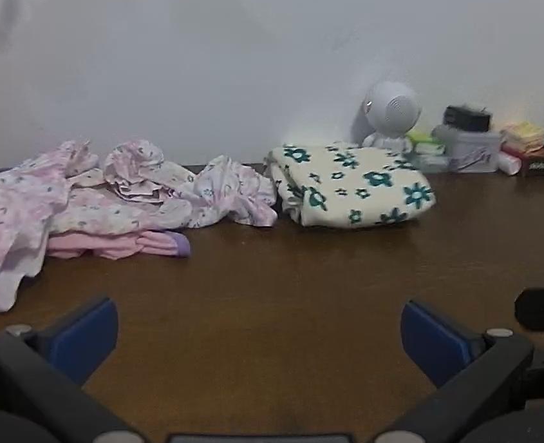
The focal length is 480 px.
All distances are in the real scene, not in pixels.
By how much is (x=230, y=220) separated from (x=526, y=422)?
17.32 inches

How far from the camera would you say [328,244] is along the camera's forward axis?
1.511 ft

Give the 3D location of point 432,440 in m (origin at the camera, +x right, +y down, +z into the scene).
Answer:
(0.024, 0.033, 0.064)

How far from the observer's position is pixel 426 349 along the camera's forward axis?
13.0 cm

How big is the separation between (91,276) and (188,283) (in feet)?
0.265

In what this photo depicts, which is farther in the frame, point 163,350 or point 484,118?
point 484,118

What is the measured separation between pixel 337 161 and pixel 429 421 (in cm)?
47.4

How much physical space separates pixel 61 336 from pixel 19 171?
1.216 ft

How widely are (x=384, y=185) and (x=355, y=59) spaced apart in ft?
0.922

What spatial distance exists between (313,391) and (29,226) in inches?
9.84

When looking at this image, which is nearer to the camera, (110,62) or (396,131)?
(110,62)

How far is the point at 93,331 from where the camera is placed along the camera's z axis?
5.01 inches

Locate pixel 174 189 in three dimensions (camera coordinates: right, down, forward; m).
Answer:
(-0.104, -0.034, 0.506)

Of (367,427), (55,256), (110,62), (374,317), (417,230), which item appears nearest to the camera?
(367,427)

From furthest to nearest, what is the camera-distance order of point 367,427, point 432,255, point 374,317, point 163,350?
point 432,255 > point 374,317 > point 163,350 > point 367,427

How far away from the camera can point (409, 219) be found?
0.532 meters

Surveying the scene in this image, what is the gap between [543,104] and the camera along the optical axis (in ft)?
2.715

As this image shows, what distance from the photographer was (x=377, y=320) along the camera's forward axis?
350 millimetres

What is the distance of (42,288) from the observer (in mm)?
344

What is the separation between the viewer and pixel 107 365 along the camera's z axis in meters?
0.278

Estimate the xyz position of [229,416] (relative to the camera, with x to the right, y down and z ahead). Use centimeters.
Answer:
(-2.3, 10.9, 25.2)

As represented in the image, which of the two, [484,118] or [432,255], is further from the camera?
[484,118]

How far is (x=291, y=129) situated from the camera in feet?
2.304
